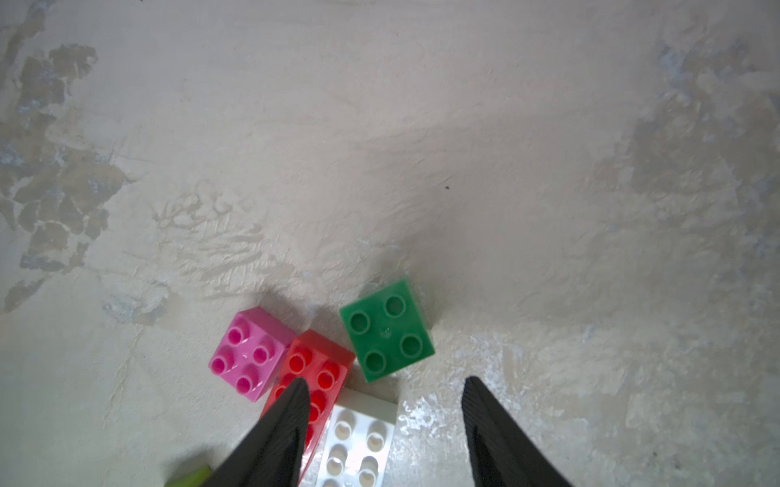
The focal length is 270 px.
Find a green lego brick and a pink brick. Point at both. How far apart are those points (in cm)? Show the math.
Green lego brick: pixel (383, 320), depth ≈ 11.7 cm
Pink brick: pixel (256, 342), depth ≈ 14.3 cm
Offset in the image plane ≈ 6.9 cm
Depth offset = 14.3 - 11.7 = 2.6 cm
Distance = sqrt(offset in the image plane^2 + depth offset^2) = sqrt(6.9^2 + 2.6^2) = 7.4 cm
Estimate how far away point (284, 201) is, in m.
0.17
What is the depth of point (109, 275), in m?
0.18
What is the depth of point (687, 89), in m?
0.15
